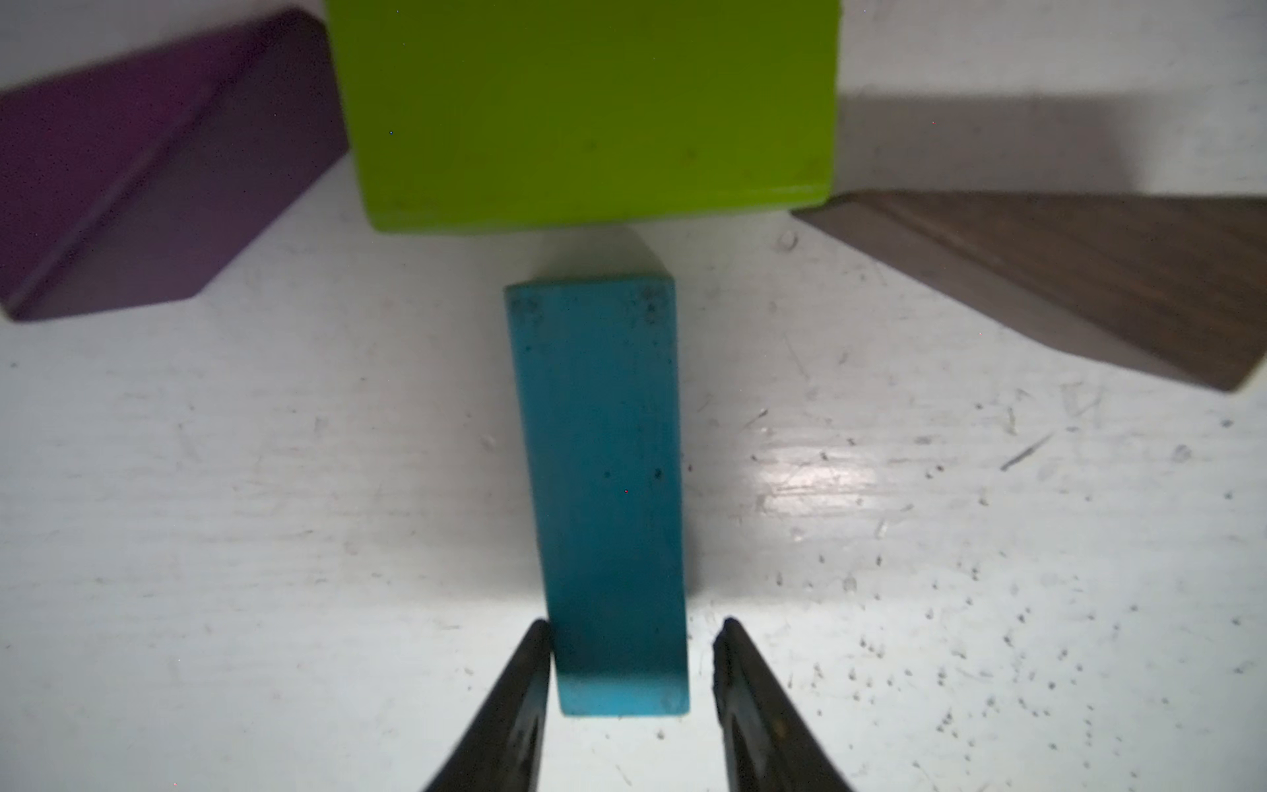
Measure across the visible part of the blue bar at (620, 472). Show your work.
Real size ≈ 2.8 cm
Endpoints: (529, 477), (681, 470)
Size in pixels = √((681 − 529)² + (477 − 470)²) = 152 px
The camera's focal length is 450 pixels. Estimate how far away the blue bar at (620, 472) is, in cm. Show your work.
Depth = focal length × real size ÷ size in pixels = 450 × 2.8 ÷ 152 = 8.3 cm
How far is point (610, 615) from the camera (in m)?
0.09
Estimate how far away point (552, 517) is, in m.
0.09
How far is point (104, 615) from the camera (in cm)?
11.7
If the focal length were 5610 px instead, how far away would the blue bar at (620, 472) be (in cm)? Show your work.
Depth = focal length × real size ÷ size in pixels = 5610 × 2.8 ÷ 152 = 103.3 cm
